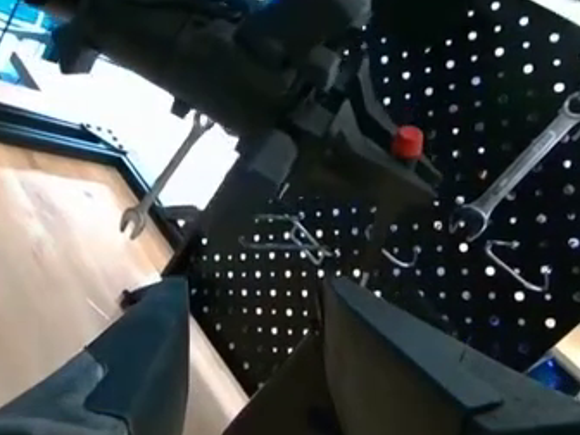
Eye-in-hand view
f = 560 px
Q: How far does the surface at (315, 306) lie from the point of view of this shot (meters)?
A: around 0.514 m
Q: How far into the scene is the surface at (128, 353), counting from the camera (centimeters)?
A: around 7.1 cm
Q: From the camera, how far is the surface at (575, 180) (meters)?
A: around 0.405 m
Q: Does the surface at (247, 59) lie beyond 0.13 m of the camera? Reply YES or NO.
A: YES
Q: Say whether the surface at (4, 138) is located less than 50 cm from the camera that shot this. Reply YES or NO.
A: NO
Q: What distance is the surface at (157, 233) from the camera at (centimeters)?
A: around 72.8 cm
